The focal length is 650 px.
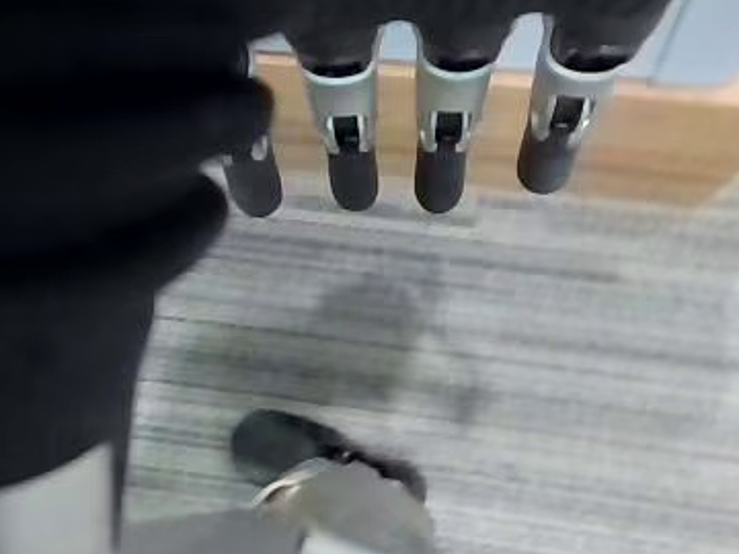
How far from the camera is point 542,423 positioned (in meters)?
0.608

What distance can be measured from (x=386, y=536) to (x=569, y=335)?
1.258 ft

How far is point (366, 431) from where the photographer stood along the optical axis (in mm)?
604

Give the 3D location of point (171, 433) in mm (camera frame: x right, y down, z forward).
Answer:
(-182, 144, 590)

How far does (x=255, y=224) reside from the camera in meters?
0.653

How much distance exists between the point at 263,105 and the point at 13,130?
0.104ft

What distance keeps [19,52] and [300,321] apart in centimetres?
57.8

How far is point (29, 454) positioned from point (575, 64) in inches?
4.35

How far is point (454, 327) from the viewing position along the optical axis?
0.631 m

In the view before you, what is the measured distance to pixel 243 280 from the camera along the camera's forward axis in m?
0.633

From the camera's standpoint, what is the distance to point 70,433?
7.2cm

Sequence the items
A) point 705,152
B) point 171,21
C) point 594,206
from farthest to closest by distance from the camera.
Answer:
1. point 594,206
2. point 705,152
3. point 171,21

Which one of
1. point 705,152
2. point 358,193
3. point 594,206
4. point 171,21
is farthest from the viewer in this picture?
point 594,206

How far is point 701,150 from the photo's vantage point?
1.831ft

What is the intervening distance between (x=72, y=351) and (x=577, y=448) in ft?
1.960

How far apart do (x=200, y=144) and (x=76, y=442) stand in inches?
1.43

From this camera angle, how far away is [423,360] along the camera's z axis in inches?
24.51

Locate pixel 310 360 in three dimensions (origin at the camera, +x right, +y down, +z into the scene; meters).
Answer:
(-0.057, 0.079, 0.615)

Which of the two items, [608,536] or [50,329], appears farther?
[608,536]

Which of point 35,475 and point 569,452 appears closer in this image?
point 35,475

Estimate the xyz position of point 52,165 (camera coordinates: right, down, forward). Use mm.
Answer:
(-28, -10, 56)

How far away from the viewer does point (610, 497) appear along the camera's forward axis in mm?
590

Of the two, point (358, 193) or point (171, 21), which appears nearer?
point (171, 21)
